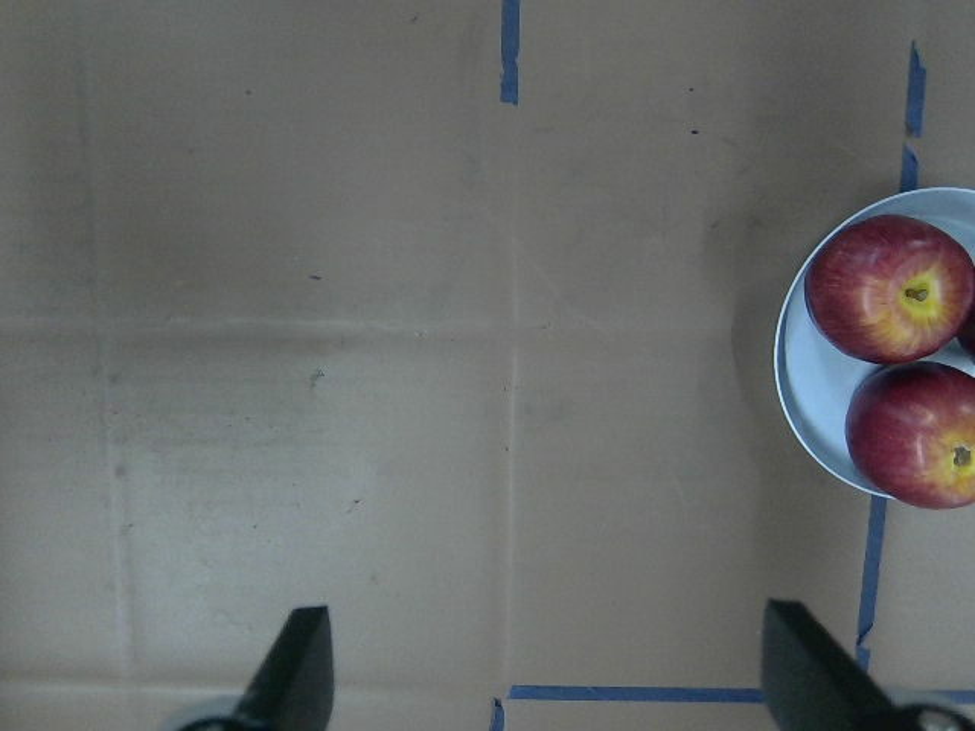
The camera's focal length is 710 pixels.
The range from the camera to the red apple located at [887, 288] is 13.9 in.
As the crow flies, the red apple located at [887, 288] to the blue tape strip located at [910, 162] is 4.3 in.
